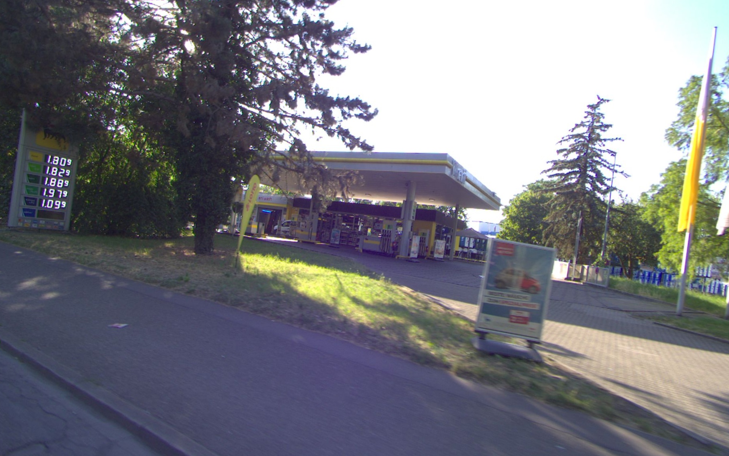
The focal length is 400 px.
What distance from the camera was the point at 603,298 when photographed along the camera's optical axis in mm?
15662

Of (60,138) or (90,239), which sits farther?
(60,138)

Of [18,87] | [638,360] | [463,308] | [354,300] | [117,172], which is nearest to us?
[638,360]

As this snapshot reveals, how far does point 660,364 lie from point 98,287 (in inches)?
378

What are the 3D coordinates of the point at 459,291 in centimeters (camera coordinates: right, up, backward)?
(310, -198, -1277)

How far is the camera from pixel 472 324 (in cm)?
712

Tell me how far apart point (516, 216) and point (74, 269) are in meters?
50.5

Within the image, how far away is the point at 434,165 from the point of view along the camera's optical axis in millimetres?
20310

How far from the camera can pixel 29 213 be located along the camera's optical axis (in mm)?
14319

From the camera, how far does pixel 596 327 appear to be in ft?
30.5

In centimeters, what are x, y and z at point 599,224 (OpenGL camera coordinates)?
(1652, 26, -2767)

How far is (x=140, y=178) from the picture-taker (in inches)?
664

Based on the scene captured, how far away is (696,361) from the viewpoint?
6.91 meters

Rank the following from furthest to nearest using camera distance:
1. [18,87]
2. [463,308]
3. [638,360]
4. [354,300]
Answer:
[18,87]
[463,308]
[354,300]
[638,360]

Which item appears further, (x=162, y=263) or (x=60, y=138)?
(x=60, y=138)

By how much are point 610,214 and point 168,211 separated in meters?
29.2

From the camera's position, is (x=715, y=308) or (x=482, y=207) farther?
(x=482, y=207)

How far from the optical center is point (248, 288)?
25.7 ft

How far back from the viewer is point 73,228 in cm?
1722

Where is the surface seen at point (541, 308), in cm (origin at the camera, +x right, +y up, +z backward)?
(244, -106, -540)

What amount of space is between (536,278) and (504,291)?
0.47 meters

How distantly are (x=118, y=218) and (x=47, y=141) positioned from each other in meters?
3.41

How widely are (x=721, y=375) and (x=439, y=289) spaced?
23.6 ft
